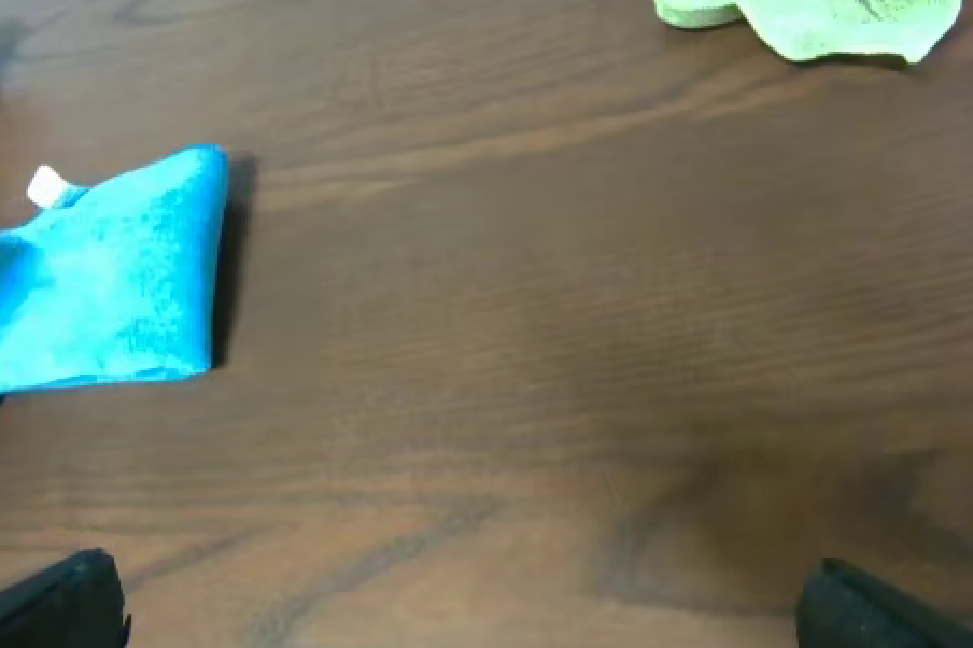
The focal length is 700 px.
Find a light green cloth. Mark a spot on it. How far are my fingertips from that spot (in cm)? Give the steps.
Where the fingertips would meet: at (450, 613), depth ≈ 9.5 cm
Light green cloth: at (819, 13), depth ≈ 32.4 cm
Ahead = object depth - fingertip depth = 32.4 - 9.5 = 22.9 cm
Right of the fingertips ≈ 17.2 cm
Down from the fingertips ≈ -19.5 cm
Distance = sqrt(ahead^2 + right^2 + down^2) = sqrt(22.9^2 + 17.2^2 + (-19.5)^2) = 34.6 cm
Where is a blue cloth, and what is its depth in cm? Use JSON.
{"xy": [74, 304], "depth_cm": 34.2}
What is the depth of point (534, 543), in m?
0.267
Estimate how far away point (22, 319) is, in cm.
34.7
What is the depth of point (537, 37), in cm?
39.9
